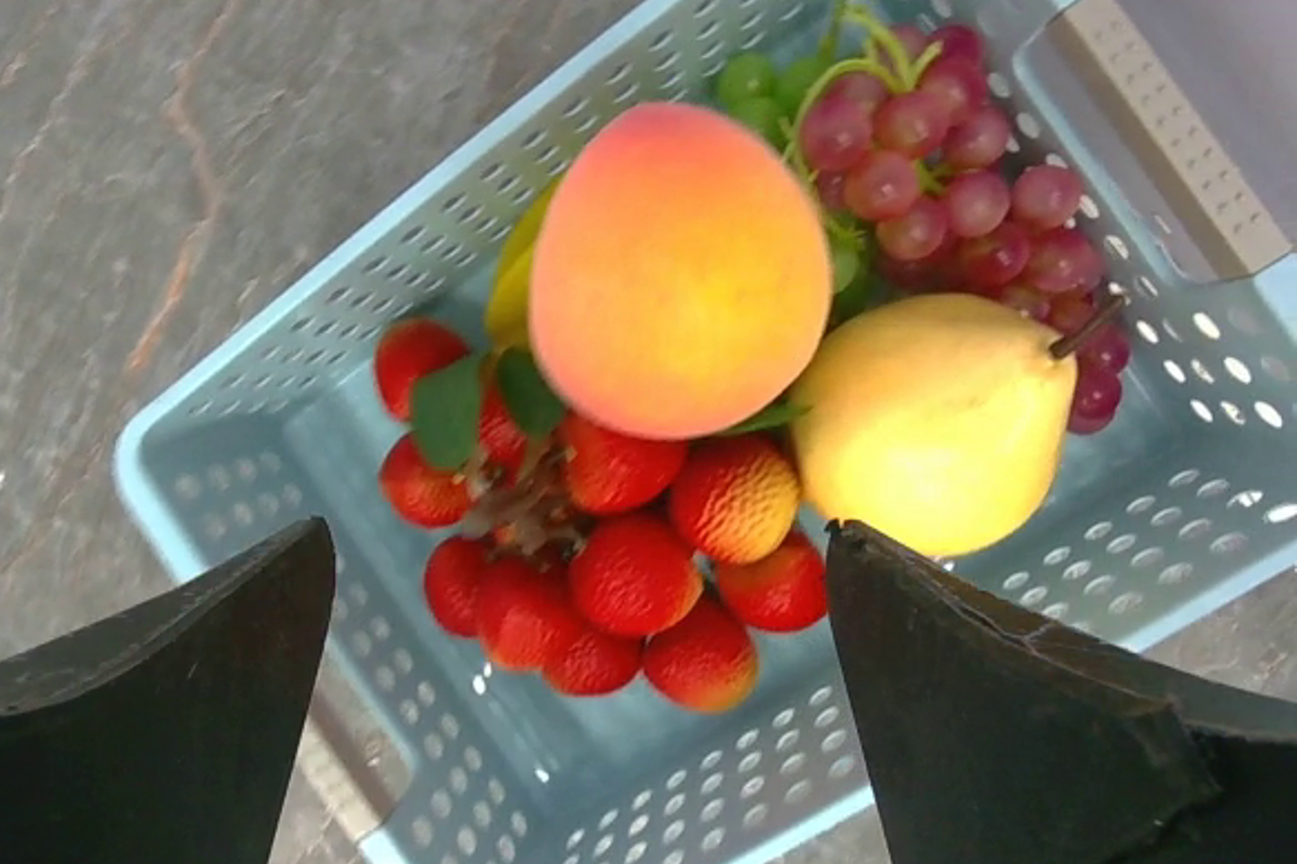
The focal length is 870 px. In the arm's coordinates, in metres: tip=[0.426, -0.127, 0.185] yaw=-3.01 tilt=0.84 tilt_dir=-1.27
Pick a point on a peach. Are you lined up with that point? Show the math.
Peach: at (682, 276)
Spot straight below the gripper: (635, 473)
Error right in the image ≈ 0.015 m
Error up in the image ≈ 0.050 m
Image right, in the arm's axes = (cos(yaw), sin(yaw)) = (cos(-3.01), sin(-3.01)) = (-0.991, -0.131)
Image up, in the arm's axes = (-sin(yaw), cos(yaw)) = (0.131, -0.991)
Move = error right × image right + error up × image up = 0.015 × (-0.991, -0.131) + 0.050 × (0.131, -0.991) = (-0.008, -0.052) m
Goal = tip + move = (0.426, -0.127) + (-0.008, -0.052) = (0.418, -0.179) m
Distance to move = √((-0.008)² + (-0.052)²) = 0.053 m
Lined up (within 0.02 m)? 0.053 ≥ 0.02, so no
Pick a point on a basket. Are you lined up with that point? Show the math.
Basket: at (554, 825)
Spot straight below the gripper: (635, 473)
Error right in the image ≈ -0.039 m
Error up in the image ≈ -0.142 m
Image right, in the arm's axes = (cos(yaw), sin(yaw)) = (cos(-3.01), sin(-3.01)) = (-0.991, -0.131)
Image up, in the arm's axes = (-sin(yaw), cos(yaw)) = (0.131, -0.991)
Move = error right × image right + error up × image up = -0.039 × (-0.991, -0.131) + (-0.142) × (0.131, -0.991) = (0.020, 0.146) m
Goal = tip + move = (0.426, -0.127) + (0.020, 0.146) = (0.446, 0.019) m
Distance to move = √(0.020² + 0.146²) = 0.147 m
Lined up (within 0.02 m)? 0.147 ≥ 0.02, so no
